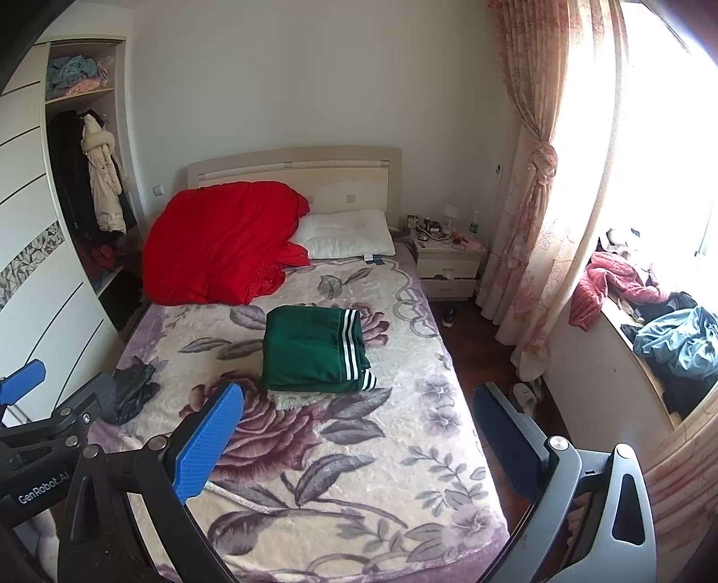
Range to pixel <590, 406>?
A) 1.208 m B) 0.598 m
A) 1.208 m
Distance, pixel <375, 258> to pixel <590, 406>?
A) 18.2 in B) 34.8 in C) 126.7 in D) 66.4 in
D) 66.4 in
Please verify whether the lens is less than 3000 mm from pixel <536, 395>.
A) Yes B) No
A) Yes
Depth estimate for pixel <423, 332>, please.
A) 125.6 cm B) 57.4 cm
A) 125.6 cm
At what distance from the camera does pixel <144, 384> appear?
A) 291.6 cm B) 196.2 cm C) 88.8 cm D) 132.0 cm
C) 88.8 cm
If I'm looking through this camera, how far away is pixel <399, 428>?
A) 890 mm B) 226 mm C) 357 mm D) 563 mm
A) 890 mm
